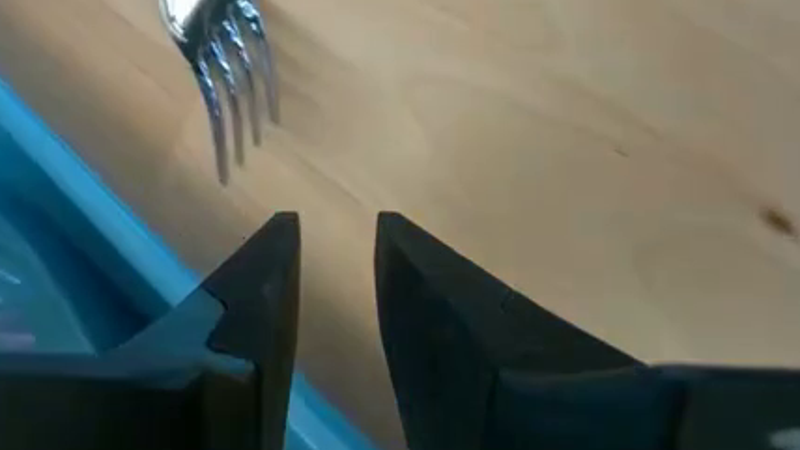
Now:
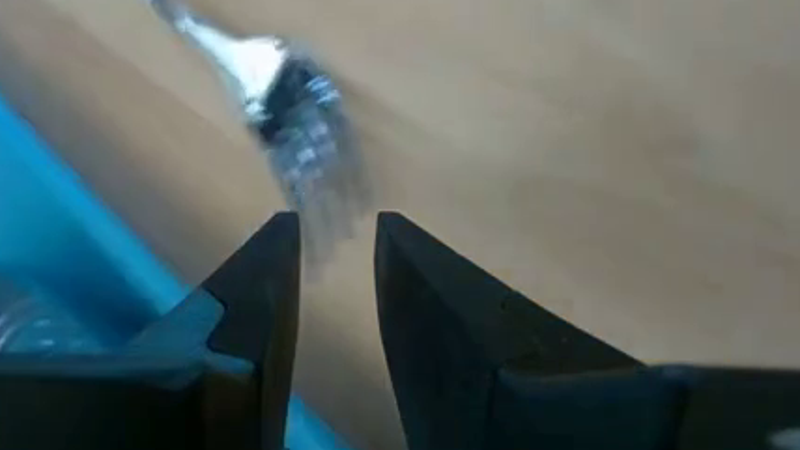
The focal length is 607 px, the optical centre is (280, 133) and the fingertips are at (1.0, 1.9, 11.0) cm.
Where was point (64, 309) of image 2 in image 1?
out of view
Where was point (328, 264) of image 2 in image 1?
[237, 167]
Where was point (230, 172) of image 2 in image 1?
[150, 73]
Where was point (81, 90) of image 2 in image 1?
out of view
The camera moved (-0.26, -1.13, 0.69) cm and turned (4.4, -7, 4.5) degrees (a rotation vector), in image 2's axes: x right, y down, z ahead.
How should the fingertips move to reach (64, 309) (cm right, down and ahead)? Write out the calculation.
Match in image 1: out of view, so can't triangulate
Depth ~ 18.5 cm
Right of the camera = (x - centre x) * depth / focal length = (64 - 280) * 18.5 / 607 = -6.6 cm
Down from the camera = (y - centre y) * depth / focal length = (309 - 133) * 18.5 / 607 = 5.4 cm
Offset = (right, down, depth) - fingertips = (-6.6, 5.4, 18.5) - (1.0, 1.9, 11.0) = (-7.6, 3.5, 7.5) cm
Between the fingers? no
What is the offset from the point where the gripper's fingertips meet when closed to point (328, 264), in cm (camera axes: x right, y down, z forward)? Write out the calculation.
Match in image 1: (237, 167)
Lens distortion: small
With the camera's turn undone = (237, 167) rotated by (-4.4, 7, -4.5) degrees = (316, 214)
Parallax in y = 214 - 264 = -50 px
Pixels from centre = 214 - 133 = 81 px
Depth = (focal length * move down - pixels from centre * move ahead) / parallax = (607 * (-1.13) - 81 * 0.69) / (-50) = (-685.91 - 55.89) / (-50) = -741.8 / (-50) = 14.8 cm
Right of the camera = (x - centre x) * depth / focal length = (328 - 280) * 14.8 / 607 = 1.2 cm
Down from the camera = (y - centre y) * depth / focal length = (264 - 133) * 14.8 / 607 = 3.2 cm
Offset = (right, down, depth) - fingertips = (1.2, 3.2, 14.8) - (1.0, 1.9, 11.0) = (0.2, 1.3, 3.8) cm
Between the fingers? no
